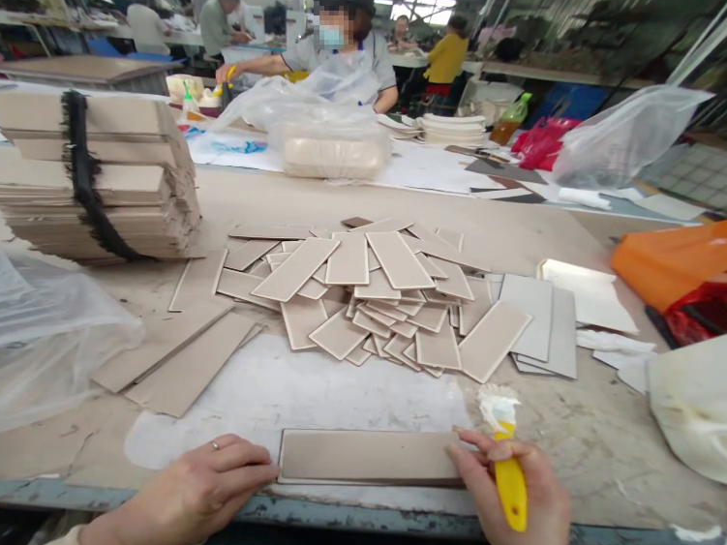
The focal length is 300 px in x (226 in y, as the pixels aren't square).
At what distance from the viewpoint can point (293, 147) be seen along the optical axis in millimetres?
800

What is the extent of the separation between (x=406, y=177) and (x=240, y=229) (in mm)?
600

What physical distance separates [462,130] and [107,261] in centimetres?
139.5

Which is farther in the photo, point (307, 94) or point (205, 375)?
point (307, 94)

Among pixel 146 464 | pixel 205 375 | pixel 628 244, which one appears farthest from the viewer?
pixel 628 244

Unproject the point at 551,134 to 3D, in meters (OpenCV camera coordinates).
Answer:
(0.594, -0.583, 1.153)

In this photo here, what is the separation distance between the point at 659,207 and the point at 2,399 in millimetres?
1618

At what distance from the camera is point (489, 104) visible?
209.0 cm

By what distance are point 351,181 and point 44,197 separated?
27.61 inches

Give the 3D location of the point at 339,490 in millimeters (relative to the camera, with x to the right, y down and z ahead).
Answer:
(-23, 283, 260)

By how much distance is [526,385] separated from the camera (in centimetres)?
42.3

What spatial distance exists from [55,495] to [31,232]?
0.383 m

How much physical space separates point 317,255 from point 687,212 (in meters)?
1.276

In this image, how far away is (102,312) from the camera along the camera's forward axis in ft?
0.910

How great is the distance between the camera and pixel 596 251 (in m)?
0.799

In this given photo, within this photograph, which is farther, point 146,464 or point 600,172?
point 600,172

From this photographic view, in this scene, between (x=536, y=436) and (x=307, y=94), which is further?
(x=307, y=94)

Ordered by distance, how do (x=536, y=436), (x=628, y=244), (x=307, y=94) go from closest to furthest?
(x=536, y=436) < (x=628, y=244) < (x=307, y=94)

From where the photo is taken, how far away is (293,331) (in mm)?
389

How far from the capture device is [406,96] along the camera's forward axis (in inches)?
170.18

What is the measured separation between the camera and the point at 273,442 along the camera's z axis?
0.282 m

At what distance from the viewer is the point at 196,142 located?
3.022 feet

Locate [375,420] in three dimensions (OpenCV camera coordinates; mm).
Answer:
(14, 231, 331)
